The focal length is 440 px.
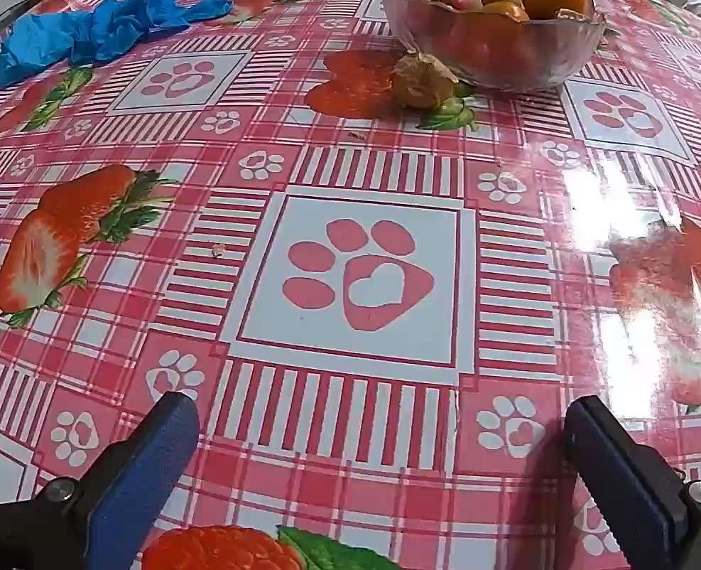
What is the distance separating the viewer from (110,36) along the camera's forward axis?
0.260 m

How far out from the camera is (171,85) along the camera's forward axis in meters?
0.223

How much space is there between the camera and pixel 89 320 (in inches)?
5.35

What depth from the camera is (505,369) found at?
0.393 ft

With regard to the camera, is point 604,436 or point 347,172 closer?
point 604,436

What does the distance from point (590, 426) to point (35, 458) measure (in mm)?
162

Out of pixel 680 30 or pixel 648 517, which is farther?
pixel 680 30

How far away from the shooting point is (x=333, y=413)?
0.380ft

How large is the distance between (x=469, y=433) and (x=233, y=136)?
0.158m

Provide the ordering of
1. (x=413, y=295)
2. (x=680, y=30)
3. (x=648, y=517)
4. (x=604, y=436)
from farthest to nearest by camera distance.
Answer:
(x=680, y=30) → (x=413, y=295) → (x=604, y=436) → (x=648, y=517)

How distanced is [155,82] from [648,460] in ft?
0.944

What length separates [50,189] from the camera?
0.590 feet

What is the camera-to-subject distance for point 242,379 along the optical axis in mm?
123

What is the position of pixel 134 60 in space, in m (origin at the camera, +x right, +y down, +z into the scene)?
(-0.155, -0.155, 0.253)

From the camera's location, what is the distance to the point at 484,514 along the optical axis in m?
0.097

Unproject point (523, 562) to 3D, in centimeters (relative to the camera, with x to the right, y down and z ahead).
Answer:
(4.2, 7.1, 8.9)

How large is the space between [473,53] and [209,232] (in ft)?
0.478

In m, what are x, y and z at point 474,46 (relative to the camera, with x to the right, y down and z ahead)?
(0.058, -0.113, 0.180)

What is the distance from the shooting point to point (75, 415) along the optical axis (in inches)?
4.59

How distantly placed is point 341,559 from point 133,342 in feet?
0.301

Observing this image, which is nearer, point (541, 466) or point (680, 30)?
point (541, 466)

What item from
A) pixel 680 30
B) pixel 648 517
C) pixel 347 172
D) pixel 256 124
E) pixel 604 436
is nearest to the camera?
pixel 648 517

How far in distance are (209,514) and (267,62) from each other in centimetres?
22.7
